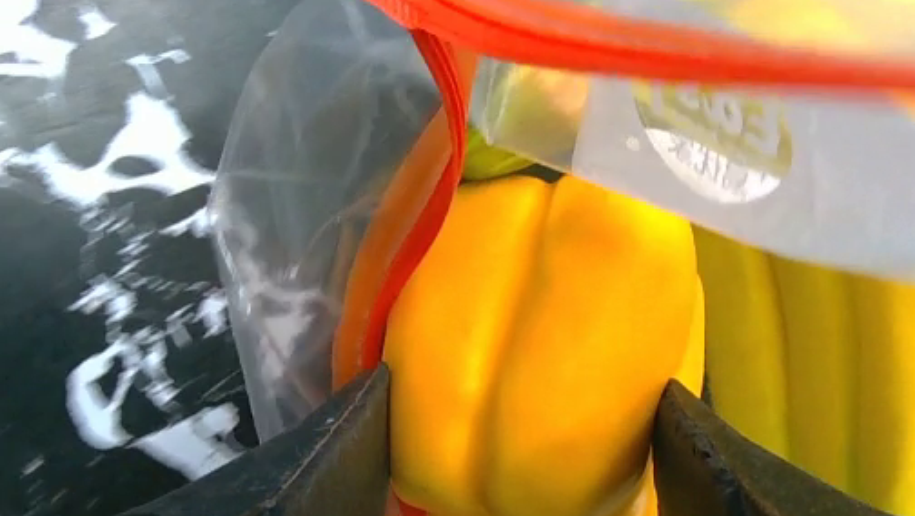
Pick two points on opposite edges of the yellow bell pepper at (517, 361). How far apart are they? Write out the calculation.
Actual size ≈ 5.3 cm
Edge pixels: (388, 321), (655, 404)
Size in the image = √((655 - 388)² + (404 - 321)²) = 280 px
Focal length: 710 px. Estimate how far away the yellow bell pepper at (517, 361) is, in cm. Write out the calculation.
Distance from the camera = focal length · actual size / size in the image = 710 · 5.3 / 280 = 13.4 cm
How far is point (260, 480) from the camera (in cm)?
8.8
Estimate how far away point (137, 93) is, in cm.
14.8
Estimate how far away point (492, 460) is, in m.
0.130
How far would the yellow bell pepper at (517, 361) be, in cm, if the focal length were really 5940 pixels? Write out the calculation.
Distance from the camera = focal length · actual size / size in the image = 5940 · 5.3 / 280 = 112.4 cm
